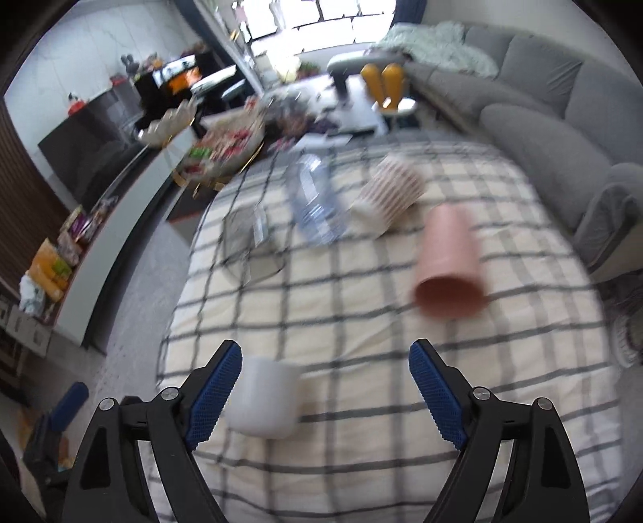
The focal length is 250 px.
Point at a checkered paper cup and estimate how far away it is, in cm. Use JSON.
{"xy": [396, 186], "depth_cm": 27.0}
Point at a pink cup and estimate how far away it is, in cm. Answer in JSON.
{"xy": [449, 284], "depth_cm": 22.0}
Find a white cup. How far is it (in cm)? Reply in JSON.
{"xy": [262, 405], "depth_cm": 16.3}
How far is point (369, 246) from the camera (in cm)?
29.9
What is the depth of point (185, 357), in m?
0.27
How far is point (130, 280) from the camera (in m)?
1.22
